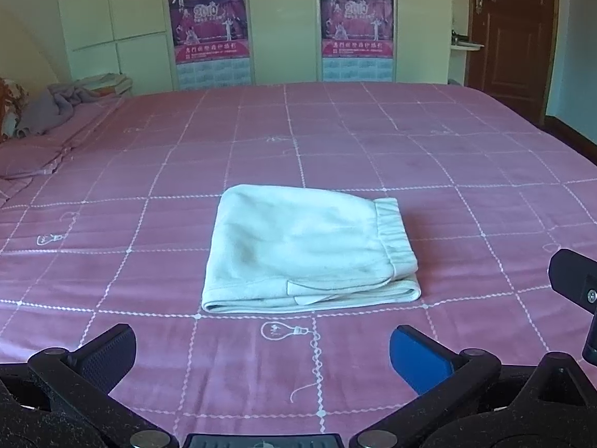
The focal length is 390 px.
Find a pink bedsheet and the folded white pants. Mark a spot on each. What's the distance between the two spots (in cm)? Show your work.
Pink bedsheet: pixel (446, 166), depth ≈ 78.8 cm
Folded white pants: pixel (309, 253), depth ≈ 54.5 cm
Difference in the image plane ≈ 38.4 cm
Depth difference = 78.8 - 54.5 = 24.3 cm
Total distance = √(difference in the image plane² + depth difference²) = √(38.4² + 24.3²) = 45.4 cm
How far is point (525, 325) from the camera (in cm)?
43.5
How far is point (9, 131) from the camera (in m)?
1.091
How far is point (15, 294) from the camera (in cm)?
55.1
